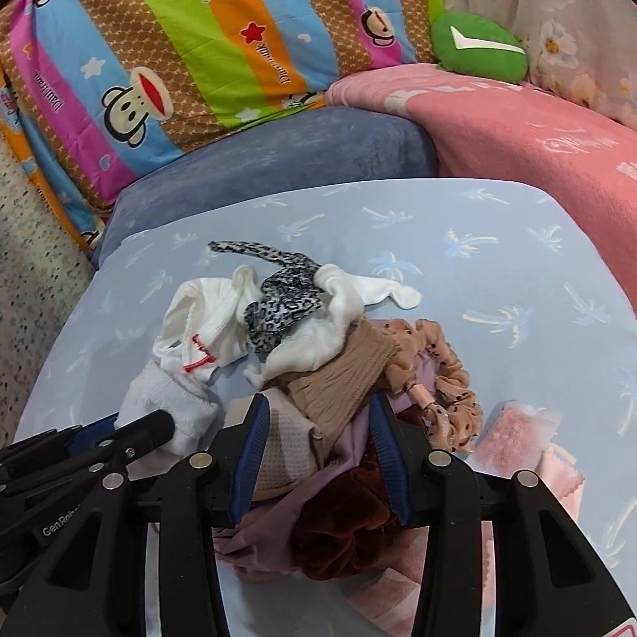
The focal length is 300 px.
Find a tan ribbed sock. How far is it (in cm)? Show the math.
Pixel: (328, 394)
Endpoints: (309, 418), (371, 324)
Apparent size = √((371 − 309)² + (418 − 324)²) = 113 px
Actual size ≈ 5.3 cm
Depth = focal length × actual size / apparent size = 300 × 5.3 / 113 = 14.1 cm
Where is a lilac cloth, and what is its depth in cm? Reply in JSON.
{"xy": [254, 547], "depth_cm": 10.1}
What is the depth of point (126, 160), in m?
0.595
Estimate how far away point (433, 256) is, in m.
0.235
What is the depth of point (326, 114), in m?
0.660
